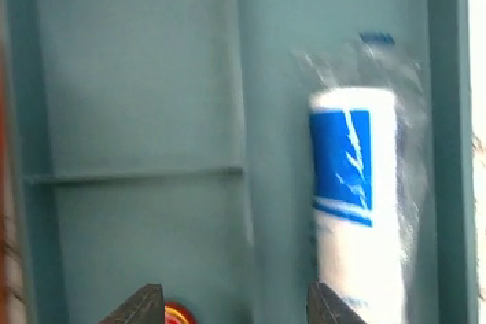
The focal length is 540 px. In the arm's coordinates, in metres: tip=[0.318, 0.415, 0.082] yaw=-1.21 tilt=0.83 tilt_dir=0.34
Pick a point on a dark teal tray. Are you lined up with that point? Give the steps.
Dark teal tray: at (157, 13)
Where the gripper would land if lowered vertically: (237, 270)
Offset right in the image ~ -0.028 m
Offset up in the image ~ 0.097 m
Image right, in the arm's axes = (cos(yaw), sin(yaw)) = (cos(-1.21), sin(-1.21)) = (0.353, -0.936)
Image up, in the arm's axes = (-sin(yaw), cos(yaw)) = (0.936, 0.353)
Move = offset right * image right + offset up * image up = -0.028 * (0.353, -0.936) + 0.097 * (0.936, 0.353) = (0.081, 0.060) m
Target = tip + move = (0.318, 0.415) + (0.081, 0.060) = (0.399, 0.475) m
Length of the move = sqrt(0.081**2 + 0.060**2) = 0.101 m
Lined up (within 0.02 m)? 0.101 >= 0.02, so no
